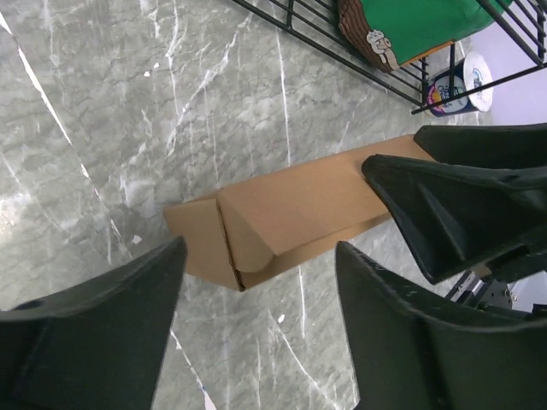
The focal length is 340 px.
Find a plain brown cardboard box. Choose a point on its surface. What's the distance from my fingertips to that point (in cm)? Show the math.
Where the fingertips would meet: pixel (259, 247), depth ≈ 14.9 cm
Plain brown cardboard box: pixel (259, 226), depth ≈ 16.2 cm
Ahead = object depth - fingertip depth = 16.2 - 14.9 = 1.3 cm
Right of the fingertips ≈ 0.0 cm
Down from the fingertips ≈ -0.8 cm
Straight-line distance = sqrt(ahead^2 + right^2 + down^2) = sqrt(1.3^2 + 0.0^2 + (-0.8)^2) = 1.5 cm
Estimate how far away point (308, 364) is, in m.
0.310
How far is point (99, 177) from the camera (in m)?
0.223
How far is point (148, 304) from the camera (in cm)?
10.8
